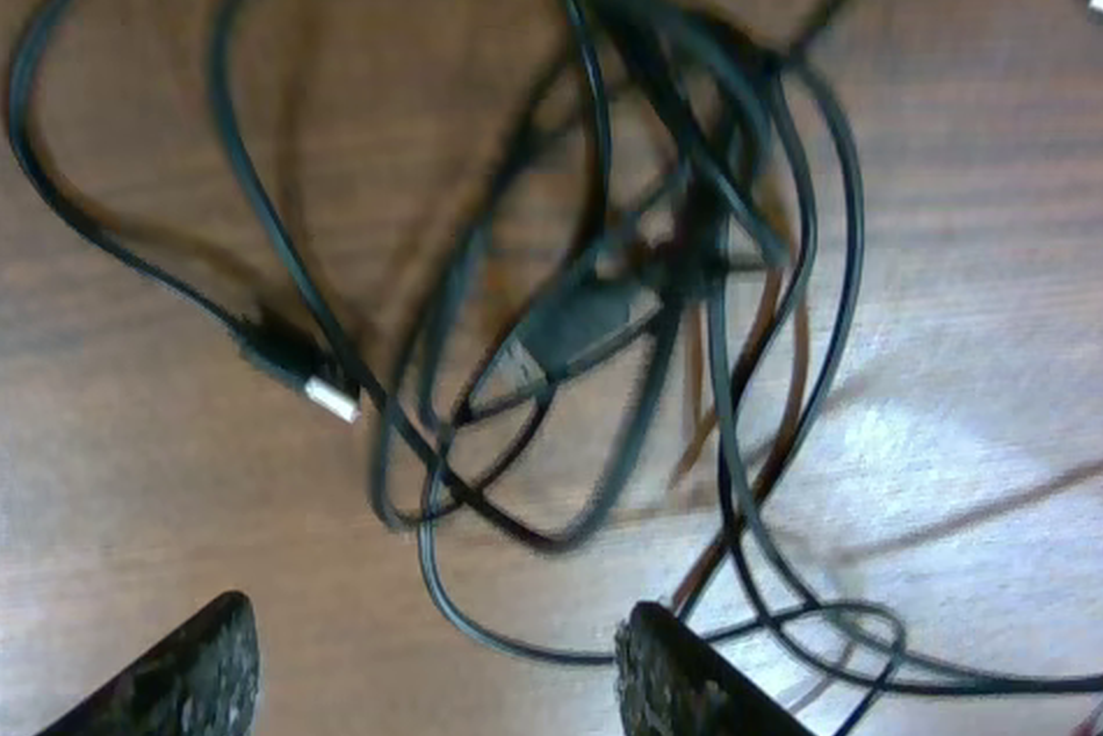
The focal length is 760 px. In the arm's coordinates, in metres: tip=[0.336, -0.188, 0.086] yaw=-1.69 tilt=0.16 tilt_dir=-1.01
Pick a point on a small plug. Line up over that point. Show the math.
Small plug: pixel (321, 388)
Going straight down, the gripper lands at: (404, 372)
Error right in the picture ≈ -0.019 m
Error up in the picture ≈ 0.001 m
Picture right, in the arm's axes = (cos(yaw), sin(yaw)) = (cos(-1.69), sin(-1.69)) = (-0.119, -0.993)
Picture up, in the arm's axes = (-sin(yaw), cos(yaw)) = (0.993, -0.119)
Move = error right × picture right + error up × picture up = -0.019 × (-0.119, -0.993) + 0.001 × (0.993, -0.119) = (0.003, 0.019) m
Goal = tip + move = (0.336, -0.188) + (0.003, 0.019) = (0.339, -0.169) m
Distance to move = √(0.003² + 0.019²) = 0.019 m
Lined up before moving (within 0.02 m)? 0.019 < 0.02, so yes
